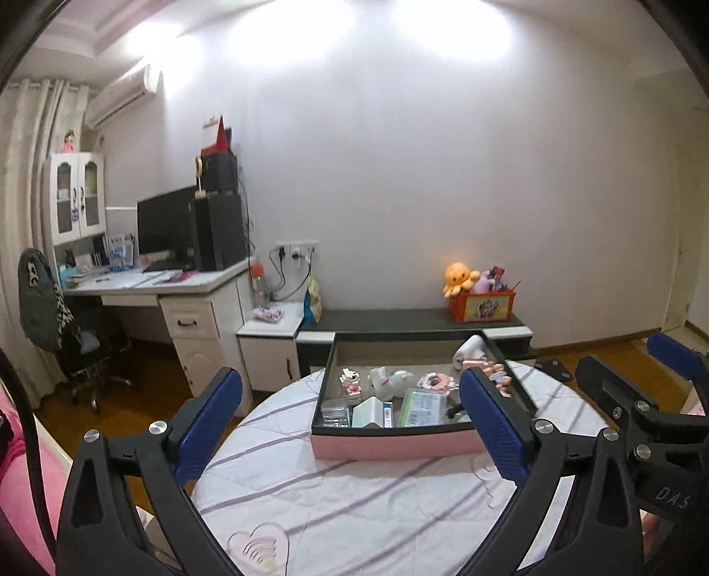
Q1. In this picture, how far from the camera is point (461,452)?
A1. 26.5 cm

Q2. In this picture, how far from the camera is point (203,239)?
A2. 112.6 cm

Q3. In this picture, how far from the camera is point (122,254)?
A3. 150.3 cm

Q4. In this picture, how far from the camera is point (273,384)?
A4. 128.9 cm

